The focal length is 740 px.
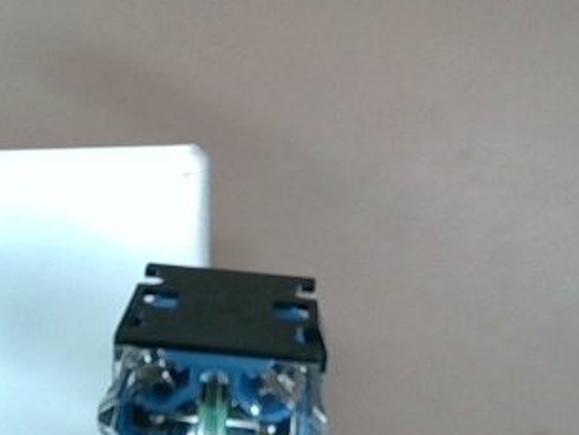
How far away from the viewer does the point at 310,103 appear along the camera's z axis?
487 mm

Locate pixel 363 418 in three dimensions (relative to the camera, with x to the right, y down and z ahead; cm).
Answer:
(4.8, 13.0, 47.5)

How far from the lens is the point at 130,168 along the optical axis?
10.88 inches

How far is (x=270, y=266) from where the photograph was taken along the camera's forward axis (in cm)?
48.5

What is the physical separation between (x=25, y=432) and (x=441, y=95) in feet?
1.045

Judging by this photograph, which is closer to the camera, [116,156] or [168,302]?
[168,302]

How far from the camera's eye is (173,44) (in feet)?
1.628

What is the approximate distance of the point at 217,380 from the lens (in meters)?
0.114

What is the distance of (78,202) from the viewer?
28.1 cm

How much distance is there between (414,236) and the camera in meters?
0.477

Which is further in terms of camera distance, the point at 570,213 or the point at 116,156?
the point at 570,213

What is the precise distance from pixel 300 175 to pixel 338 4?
0.116 m

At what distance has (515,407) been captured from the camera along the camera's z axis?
46.7cm

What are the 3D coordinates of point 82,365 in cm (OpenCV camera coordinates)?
(-8.6, 6.1, 30.3)

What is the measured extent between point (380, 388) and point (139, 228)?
0.817 feet

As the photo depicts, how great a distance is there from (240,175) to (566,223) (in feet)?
0.697

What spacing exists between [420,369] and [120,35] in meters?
0.300

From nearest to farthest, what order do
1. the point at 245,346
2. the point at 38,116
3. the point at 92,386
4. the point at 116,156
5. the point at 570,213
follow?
the point at 245,346
the point at 116,156
the point at 92,386
the point at 570,213
the point at 38,116

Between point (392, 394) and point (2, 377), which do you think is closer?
point (2, 377)

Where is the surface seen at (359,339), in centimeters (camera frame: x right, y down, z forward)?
(4.5, 7.9, 47.7)

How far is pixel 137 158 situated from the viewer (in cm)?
27.6

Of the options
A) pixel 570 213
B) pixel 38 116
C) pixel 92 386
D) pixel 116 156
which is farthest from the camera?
pixel 38 116

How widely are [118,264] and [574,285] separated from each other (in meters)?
0.307
